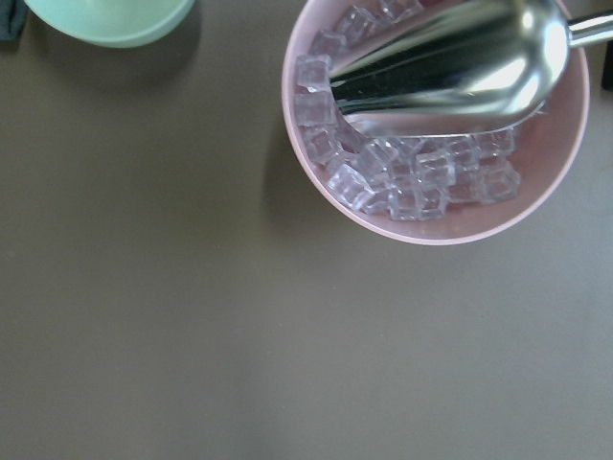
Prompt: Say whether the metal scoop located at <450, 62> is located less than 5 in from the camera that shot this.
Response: no

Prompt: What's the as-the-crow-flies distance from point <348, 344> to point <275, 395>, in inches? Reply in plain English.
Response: A straight line from point <348, 344> to point <275, 395> would be 3.0 in long.

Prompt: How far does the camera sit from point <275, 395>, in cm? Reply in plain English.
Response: From the viewpoint of this photo, point <275, 395> is 37.8 cm away.

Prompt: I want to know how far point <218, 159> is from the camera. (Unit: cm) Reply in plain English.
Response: Point <218, 159> has a depth from the camera of 37.2 cm.

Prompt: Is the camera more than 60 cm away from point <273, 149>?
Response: no

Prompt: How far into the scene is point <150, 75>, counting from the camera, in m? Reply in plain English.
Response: Seen from the camera, point <150, 75> lies at a depth of 0.368 m.

